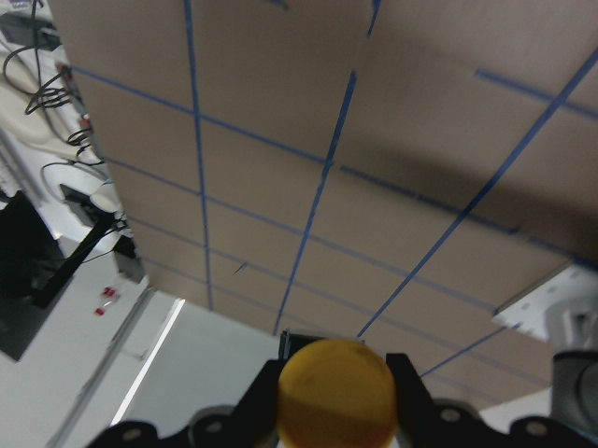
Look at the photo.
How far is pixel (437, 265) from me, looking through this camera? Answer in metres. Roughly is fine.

0.73 metres

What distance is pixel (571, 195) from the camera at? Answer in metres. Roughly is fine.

0.52 metres

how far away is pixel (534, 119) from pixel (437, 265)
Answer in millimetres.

323 millimetres

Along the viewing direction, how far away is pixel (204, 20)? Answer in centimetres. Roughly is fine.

52 centimetres

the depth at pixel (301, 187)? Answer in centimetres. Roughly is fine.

70 centimetres

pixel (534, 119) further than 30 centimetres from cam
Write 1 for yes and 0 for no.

1

